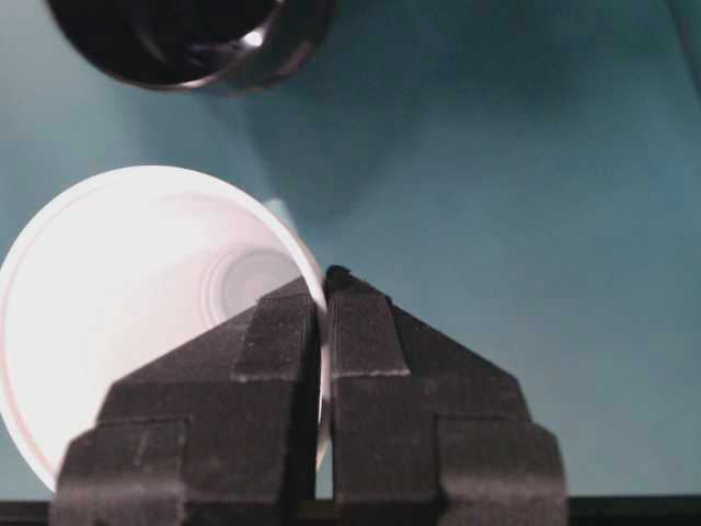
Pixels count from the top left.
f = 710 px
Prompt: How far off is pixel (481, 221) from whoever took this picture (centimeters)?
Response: 24.8 cm or so.

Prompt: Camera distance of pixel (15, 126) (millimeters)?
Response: 270 mm, roughly.

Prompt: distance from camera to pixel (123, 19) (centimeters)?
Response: Pixel (123, 19) sits about 22.1 cm away.

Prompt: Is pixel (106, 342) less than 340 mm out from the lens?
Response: Yes

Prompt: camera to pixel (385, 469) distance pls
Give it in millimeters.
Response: Depth: 81 mm.

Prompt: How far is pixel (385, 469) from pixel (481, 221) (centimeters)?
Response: Somewhere around 17.6 cm.

